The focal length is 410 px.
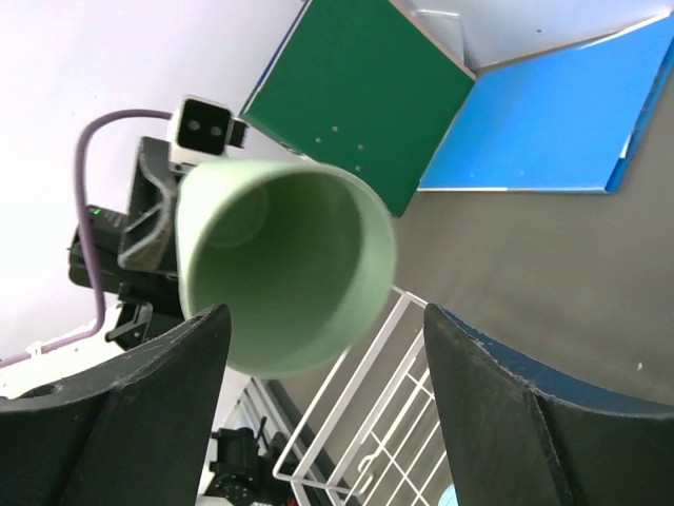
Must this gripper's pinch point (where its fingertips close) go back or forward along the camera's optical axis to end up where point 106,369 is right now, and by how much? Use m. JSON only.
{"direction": "back", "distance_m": 0.063}

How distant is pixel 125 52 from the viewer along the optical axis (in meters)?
0.69

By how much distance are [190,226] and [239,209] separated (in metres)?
0.11

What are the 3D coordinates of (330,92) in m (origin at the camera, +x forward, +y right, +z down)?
(0.643, -0.011, -0.256)

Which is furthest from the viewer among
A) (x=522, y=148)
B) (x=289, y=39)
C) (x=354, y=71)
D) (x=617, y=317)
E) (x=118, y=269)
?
(x=354, y=71)

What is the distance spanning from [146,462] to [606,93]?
23.54 inches

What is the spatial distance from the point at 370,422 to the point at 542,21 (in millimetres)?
604

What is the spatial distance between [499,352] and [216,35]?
0.81 meters

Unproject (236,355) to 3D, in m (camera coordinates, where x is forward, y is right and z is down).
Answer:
(0.165, -0.040, 0.040)

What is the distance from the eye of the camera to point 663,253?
376 mm

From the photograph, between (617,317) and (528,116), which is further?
(528,116)

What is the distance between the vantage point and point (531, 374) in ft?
0.28

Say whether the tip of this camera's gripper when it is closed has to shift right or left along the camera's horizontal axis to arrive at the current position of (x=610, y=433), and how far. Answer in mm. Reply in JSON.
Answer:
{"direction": "right", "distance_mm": 37}

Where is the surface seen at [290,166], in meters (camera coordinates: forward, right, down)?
(0.142, -0.016, -0.031)

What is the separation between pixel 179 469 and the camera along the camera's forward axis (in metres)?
0.10

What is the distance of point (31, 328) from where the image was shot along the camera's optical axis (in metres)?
0.72

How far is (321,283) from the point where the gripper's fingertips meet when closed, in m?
0.06

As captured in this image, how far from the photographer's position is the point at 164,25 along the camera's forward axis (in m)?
0.71

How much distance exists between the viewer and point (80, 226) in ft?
1.08

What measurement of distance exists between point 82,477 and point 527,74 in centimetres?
73.0

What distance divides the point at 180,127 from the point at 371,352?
12.31 inches

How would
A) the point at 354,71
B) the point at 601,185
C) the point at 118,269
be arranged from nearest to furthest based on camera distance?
1. the point at 118,269
2. the point at 601,185
3. the point at 354,71

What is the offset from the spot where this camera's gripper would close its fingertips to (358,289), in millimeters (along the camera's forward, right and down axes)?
(41, 14, -5)

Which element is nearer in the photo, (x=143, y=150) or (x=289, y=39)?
(x=143, y=150)

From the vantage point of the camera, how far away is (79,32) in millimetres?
660

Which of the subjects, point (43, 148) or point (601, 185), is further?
point (43, 148)

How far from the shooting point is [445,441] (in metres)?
0.12
